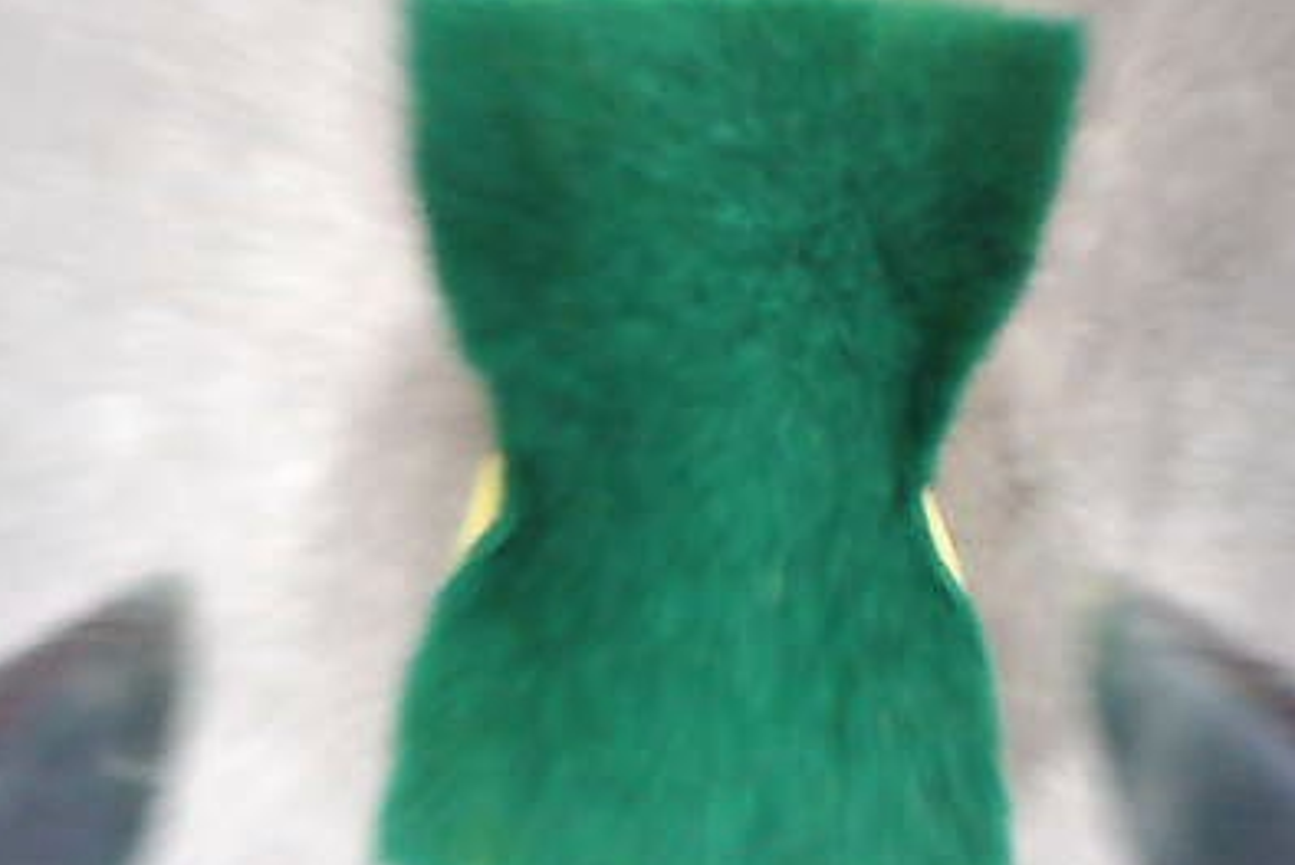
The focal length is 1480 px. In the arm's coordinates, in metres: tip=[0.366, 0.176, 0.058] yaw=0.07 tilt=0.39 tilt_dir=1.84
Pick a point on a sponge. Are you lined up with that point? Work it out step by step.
Sponge: at (734, 198)
Going straight down, the gripper lands at: (651, 581)
Gap right in the image ≈ 0.008 m
Gap up in the image ≈ 0.039 m
Image right, in the arm's axes = (cos(yaw), sin(yaw)) = (cos(0.07), sin(0.07)) = (0.998, 0.070)
Image up, in the arm's axes = (-sin(yaw), cos(yaw)) = (-0.070, 0.998)
Move = gap right × image right + gap up × image up = 0.008 × (0.998, 0.070) + 0.039 × (-0.070, 0.998) = (0.005, 0.039) m
New position = tip + move = (0.366, 0.176) + (0.005, 0.039) = (0.371, 0.215) m
Distance to move = √(0.005² + 0.039²) = 0.039 m
Lined up (within 0.02 m)? 0.039 ≥ 0.02, so no
